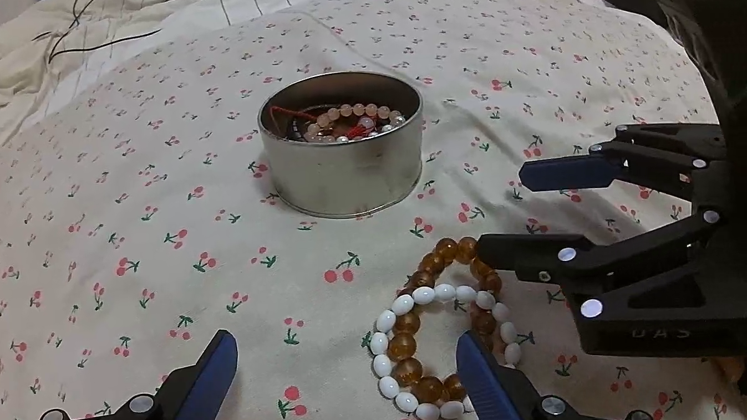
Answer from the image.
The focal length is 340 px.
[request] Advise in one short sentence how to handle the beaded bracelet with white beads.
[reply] Grip it gently and lift it slowly so the string isn't strained or snagged.
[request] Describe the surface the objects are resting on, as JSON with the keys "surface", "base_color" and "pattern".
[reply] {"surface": "fabric", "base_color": "white", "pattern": "small red cherries with green leaves"}
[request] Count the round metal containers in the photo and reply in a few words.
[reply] One container
[request] From this vantage point, how far off is the round metal tin seen at (x=341, y=156) (centimeters)?
[reply] 16.1 centimetres from the camera.
[request] What's the grasp width for the round metal tin seen at (x=341, y=156) (centimeters)?
[reply] 8.7 centimetres wide.
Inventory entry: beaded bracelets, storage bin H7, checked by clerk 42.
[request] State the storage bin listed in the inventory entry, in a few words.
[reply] Bin H7
